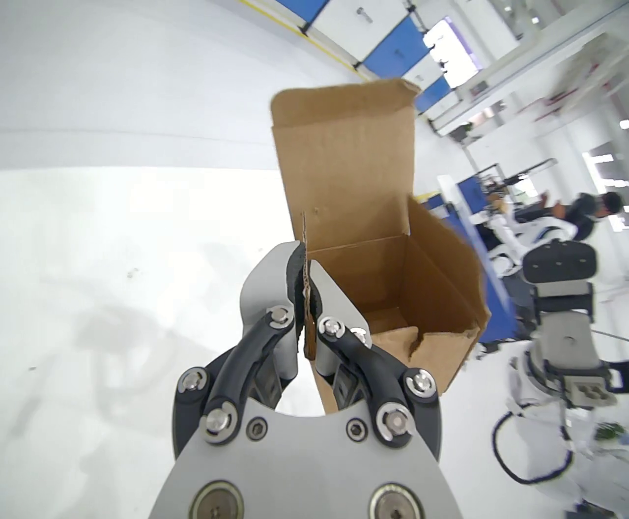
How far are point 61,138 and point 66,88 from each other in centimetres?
24.9

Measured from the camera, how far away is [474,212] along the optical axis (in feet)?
7.97

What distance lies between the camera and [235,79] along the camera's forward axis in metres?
1.51

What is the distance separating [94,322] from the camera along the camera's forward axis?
0.698 ft

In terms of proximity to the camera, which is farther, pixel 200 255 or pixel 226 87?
pixel 226 87

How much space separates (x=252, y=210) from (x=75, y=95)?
108.1cm

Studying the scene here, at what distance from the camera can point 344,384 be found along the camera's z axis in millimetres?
82

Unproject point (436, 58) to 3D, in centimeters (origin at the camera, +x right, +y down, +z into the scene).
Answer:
(224.8, -359.0, 381.4)

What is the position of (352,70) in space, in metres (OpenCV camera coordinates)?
(0.673, -2.873, 3.334)

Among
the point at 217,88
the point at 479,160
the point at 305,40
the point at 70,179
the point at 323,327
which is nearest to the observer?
the point at 323,327

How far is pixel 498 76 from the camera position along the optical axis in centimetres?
424.5

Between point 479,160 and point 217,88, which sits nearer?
point 217,88

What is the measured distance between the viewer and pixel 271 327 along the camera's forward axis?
3.34 inches

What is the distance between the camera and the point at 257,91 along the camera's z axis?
163.8 centimetres

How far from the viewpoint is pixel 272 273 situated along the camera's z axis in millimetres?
103

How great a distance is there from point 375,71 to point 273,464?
16.295 feet

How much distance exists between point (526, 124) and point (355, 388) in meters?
7.62

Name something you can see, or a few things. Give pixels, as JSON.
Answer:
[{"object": "carton", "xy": [373, 275]}]
